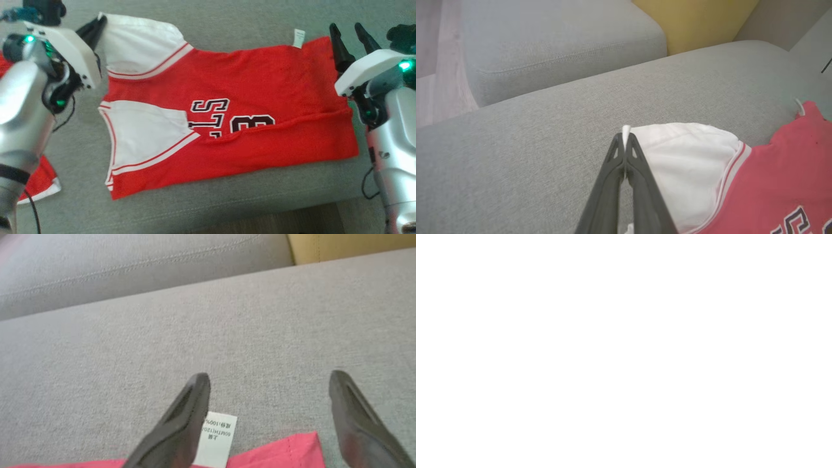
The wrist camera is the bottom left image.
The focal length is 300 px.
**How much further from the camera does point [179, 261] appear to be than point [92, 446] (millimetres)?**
Close to 285 mm.

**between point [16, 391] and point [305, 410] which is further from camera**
The farther one is point [16, 391].

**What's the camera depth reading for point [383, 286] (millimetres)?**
It's about 259 mm away.

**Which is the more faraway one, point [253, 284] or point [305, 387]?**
Point [253, 284] lies farther out.

